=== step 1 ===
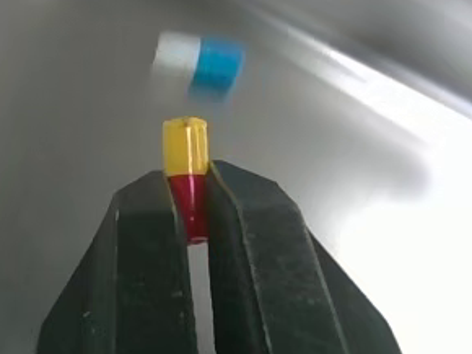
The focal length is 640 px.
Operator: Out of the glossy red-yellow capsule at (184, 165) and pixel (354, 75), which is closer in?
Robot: the glossy red-yellow capsule at (184, 165)
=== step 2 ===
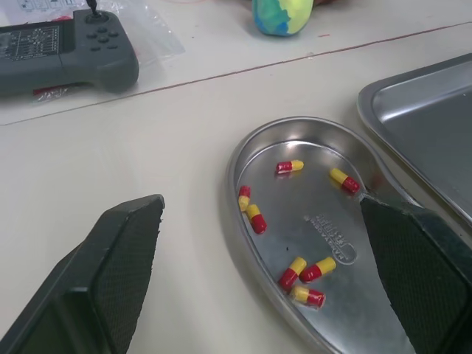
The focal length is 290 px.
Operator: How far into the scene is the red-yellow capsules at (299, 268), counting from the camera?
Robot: 6.5in
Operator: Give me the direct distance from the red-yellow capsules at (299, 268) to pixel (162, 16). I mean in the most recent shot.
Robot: 13.4in
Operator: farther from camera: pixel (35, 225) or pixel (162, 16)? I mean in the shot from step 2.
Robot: pixel (162, 16)
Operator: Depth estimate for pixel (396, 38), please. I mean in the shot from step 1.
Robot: 6.5in
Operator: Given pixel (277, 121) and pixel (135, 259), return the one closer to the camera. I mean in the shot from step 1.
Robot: pixel (135, 259)
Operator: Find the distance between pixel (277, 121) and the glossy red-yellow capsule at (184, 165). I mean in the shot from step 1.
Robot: 2.2in
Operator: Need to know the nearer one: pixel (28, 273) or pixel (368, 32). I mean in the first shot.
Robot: pixel (28, 273)
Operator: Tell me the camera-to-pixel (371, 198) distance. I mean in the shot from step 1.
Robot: 5.8in
